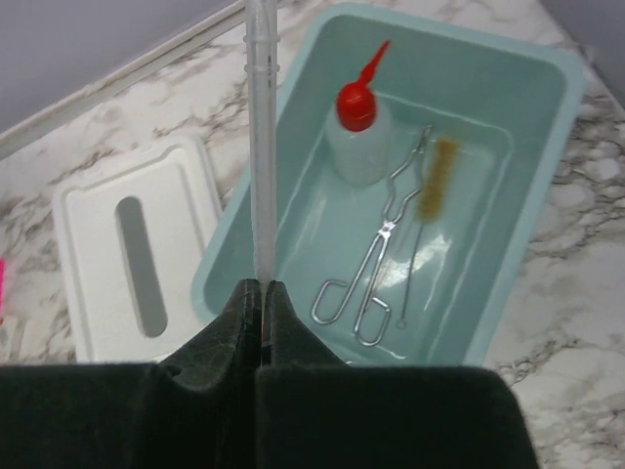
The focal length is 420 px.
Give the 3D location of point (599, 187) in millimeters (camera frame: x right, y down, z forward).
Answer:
(282, -47, 438)

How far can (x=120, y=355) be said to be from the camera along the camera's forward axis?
1.511 ft

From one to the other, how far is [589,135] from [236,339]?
18.93 inches

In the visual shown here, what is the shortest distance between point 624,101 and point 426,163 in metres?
0.20

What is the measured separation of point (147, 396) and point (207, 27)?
1.972 ft

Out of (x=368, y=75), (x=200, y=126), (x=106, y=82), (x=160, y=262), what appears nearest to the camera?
(x=368, y=75)

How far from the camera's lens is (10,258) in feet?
1.72

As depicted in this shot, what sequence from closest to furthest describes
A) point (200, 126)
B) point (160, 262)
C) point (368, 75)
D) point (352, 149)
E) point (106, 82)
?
point (368, 75) < point (352, 149) < point (160, 262) < point (200, 126) < point (106, 82)

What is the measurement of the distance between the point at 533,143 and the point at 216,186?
32.7 centimetres

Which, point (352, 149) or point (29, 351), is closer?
point (352, 149)

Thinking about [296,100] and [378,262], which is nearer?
[296,100]

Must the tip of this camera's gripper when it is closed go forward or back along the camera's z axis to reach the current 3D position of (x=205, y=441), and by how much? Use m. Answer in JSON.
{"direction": "back", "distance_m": 0.096}

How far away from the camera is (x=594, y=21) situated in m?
0.47

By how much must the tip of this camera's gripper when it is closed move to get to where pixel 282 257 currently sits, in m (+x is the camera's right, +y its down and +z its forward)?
(-0.016, 0.005, 0.311)

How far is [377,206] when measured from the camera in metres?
0.46

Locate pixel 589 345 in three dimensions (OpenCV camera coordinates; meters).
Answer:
(0.257, 0.103, 0.411)

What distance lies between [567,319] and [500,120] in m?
0.20

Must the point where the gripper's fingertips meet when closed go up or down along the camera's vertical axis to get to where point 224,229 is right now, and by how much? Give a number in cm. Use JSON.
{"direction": "up", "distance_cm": 2.4}

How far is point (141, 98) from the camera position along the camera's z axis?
541mm

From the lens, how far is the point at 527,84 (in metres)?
0.35

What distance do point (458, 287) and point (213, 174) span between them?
299 mm

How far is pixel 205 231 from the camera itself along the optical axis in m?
0.47

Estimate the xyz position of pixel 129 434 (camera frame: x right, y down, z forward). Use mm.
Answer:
(-14, 15, 30)

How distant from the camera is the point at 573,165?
0.45m

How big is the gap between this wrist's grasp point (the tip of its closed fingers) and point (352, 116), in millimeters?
230

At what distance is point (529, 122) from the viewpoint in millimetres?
377
